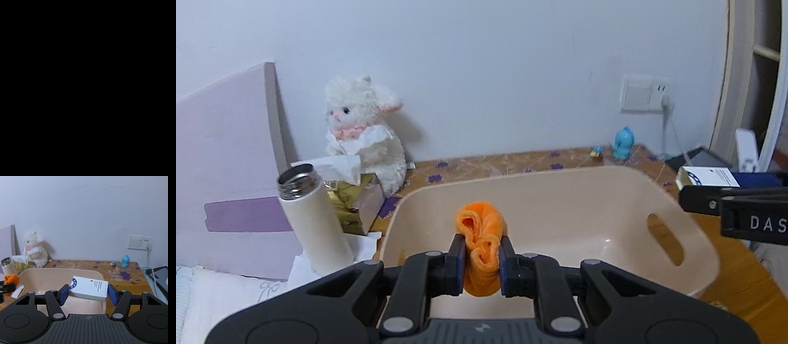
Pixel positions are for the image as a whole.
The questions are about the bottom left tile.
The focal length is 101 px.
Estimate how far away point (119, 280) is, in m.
0.460
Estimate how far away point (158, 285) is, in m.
0.465
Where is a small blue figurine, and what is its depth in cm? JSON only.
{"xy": [125, 260], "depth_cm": 53.7}
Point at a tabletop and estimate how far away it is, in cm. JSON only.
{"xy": [123, 283], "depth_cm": 43.9}
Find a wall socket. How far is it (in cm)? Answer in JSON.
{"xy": [140, 241], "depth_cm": 55.1}
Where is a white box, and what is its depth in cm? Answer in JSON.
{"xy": [89, 288], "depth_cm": 13.1}
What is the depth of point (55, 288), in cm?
37.4
